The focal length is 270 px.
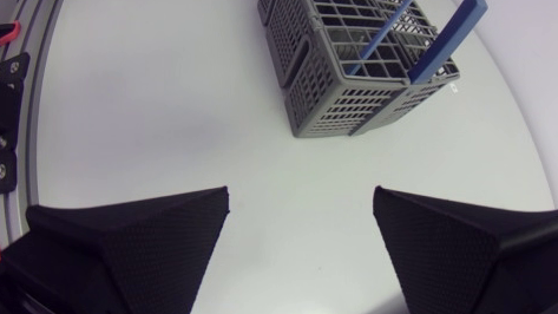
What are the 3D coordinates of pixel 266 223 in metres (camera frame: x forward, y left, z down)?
(0.248, 0.013, 0.063)

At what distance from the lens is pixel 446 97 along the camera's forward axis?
0.37m

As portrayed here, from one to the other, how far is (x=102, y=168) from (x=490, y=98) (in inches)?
25.19

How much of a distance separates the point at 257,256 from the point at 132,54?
0.26 meters

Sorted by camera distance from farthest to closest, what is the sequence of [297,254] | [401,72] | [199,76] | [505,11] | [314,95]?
[505,11], [199,76], [297,254], [314,95], [401,72]

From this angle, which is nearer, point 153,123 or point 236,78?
point 153,123

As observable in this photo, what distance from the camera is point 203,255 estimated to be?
8.9cm

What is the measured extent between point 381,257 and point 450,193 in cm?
14.3

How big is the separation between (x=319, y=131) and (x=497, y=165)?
350mm

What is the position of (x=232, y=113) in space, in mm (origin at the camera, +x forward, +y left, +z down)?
(275, 48, -44)

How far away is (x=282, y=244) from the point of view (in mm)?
245

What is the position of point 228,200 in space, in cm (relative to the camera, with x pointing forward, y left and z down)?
(11.1, 2.1, 1.8)

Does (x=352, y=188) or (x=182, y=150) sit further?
(x=352, y=188)

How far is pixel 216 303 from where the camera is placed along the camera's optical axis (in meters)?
0.21

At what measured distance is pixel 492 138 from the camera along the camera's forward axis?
1.219ft

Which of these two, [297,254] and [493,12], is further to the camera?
[493,12]

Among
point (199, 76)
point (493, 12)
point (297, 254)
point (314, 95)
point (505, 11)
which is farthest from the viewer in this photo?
point (493, 12)

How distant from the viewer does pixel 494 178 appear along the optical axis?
0.34m

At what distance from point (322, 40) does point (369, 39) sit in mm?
43

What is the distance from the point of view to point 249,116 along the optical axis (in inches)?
10.96

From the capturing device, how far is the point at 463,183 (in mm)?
320

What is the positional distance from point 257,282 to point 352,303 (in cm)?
9.9

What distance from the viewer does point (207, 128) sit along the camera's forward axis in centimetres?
26.3
